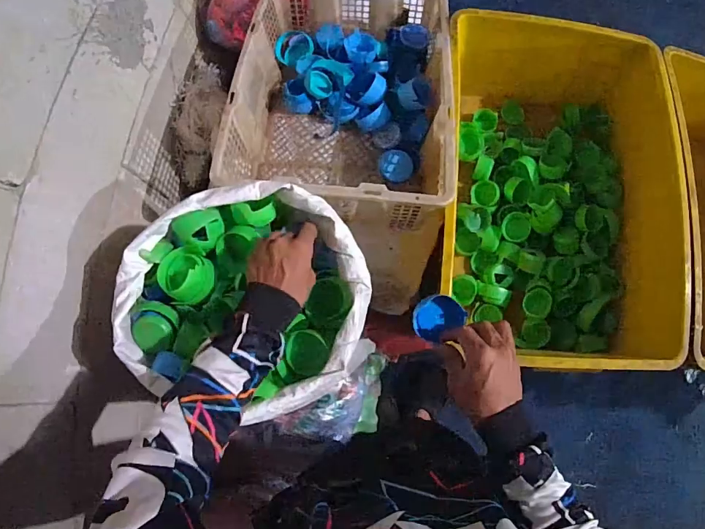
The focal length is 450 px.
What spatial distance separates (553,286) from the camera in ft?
2.773

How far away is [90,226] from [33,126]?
0.684 feet

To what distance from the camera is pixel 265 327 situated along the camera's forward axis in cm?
47.0

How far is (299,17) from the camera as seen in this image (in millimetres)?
831

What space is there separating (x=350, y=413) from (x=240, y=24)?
2.847ft

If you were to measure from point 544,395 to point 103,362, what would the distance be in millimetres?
1228

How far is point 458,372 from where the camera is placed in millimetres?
458

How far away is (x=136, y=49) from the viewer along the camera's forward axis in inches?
25.90

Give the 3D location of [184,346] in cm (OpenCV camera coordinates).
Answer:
(-21.0, 10.2, 52.5)

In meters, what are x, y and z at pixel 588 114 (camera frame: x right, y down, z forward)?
(0.567, -0.358, 0.924)

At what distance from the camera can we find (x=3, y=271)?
45.1 centimetres

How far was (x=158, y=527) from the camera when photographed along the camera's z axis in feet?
0.887

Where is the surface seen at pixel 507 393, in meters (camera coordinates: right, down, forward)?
(0.159, 0.132, 0.427)

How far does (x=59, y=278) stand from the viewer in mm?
560

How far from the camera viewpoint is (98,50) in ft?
1.835

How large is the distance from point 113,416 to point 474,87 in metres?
1.038

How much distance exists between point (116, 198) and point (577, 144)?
0.929 m

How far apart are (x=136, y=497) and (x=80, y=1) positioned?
2.137 feet
